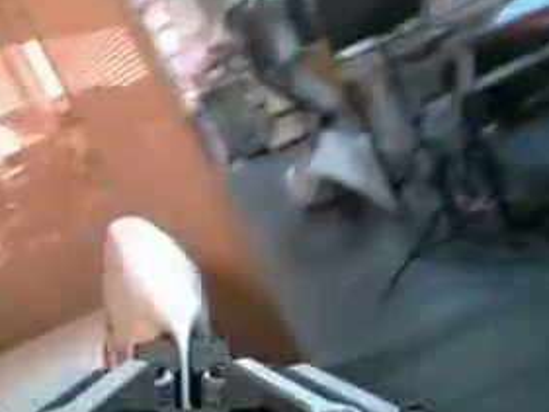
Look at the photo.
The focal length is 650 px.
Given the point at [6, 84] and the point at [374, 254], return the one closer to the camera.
the point at [6, 84]
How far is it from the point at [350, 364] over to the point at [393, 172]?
~3.18 m
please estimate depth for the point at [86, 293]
~1.29 m
